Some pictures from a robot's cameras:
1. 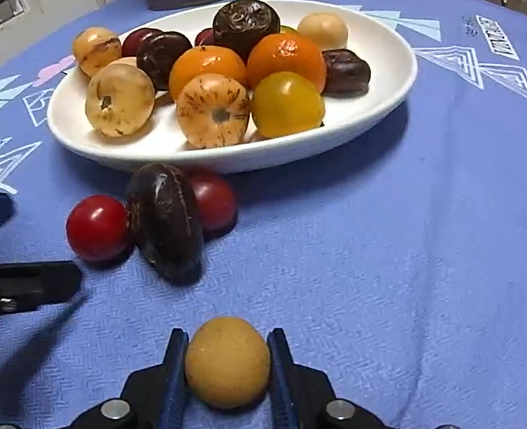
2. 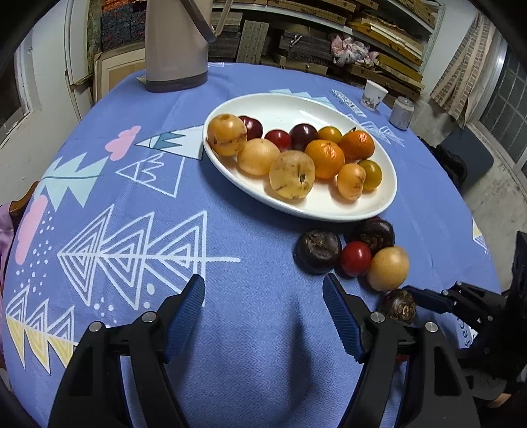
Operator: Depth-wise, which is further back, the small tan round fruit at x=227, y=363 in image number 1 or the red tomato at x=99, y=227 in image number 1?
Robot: red tomato
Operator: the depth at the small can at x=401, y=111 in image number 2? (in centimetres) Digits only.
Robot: 40.5
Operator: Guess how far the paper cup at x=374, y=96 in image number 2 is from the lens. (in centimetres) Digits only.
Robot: 43.4
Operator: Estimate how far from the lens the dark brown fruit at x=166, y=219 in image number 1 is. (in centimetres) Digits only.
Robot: 13.1
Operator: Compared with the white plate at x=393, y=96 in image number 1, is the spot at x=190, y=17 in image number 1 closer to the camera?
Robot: no
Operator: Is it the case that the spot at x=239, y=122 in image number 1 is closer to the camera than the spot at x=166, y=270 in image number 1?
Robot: no
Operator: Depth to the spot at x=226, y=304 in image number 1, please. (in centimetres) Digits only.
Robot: 14.1
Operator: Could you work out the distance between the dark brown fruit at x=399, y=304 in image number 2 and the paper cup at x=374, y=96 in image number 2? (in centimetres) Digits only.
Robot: 56.6
